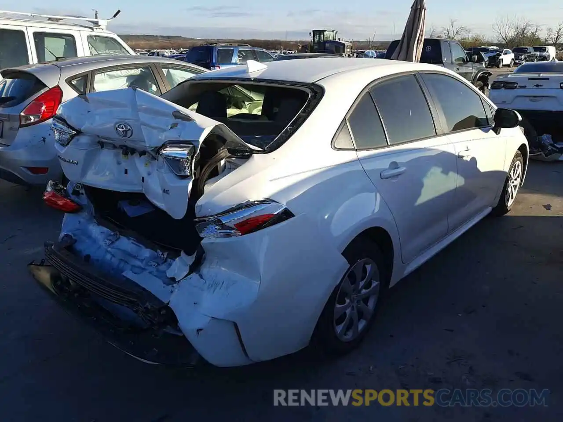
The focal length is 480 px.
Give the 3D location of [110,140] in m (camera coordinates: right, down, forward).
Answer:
(-0.94, -0.39, 2.63)

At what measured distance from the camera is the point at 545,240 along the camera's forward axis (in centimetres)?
456

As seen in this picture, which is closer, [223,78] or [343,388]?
[343,388]

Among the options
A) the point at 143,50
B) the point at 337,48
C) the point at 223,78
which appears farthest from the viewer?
the point at 143,50

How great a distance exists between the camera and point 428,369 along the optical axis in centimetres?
280

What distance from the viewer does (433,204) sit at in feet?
11.0

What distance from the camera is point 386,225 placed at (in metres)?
2.85

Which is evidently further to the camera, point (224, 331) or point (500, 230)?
point (500, 230)

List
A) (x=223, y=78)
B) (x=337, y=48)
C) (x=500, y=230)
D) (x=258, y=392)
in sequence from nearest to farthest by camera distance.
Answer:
(x=258, y=392) → (x=223, y=78) → (x=500, y=230) → (x=337, y=48)

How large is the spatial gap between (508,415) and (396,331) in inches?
33.3

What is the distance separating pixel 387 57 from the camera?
1160 cm

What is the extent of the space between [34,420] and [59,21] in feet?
23.0

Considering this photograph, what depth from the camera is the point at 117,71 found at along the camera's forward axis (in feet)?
18.7

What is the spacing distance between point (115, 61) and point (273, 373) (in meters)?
4.42

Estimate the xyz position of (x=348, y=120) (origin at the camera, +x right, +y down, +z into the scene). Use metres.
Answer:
(0.40, -0.54, 2.83)

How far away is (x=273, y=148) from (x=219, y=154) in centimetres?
30

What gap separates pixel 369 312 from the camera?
2.99m

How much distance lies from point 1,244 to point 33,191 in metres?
1.74

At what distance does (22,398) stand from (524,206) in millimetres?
5191

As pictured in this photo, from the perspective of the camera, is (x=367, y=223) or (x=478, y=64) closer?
(x=367, y=223)

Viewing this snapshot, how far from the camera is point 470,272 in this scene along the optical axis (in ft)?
12.9

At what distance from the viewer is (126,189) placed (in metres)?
2.64

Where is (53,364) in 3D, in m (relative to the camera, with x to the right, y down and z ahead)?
(-1.35, 0.91, 2.83)
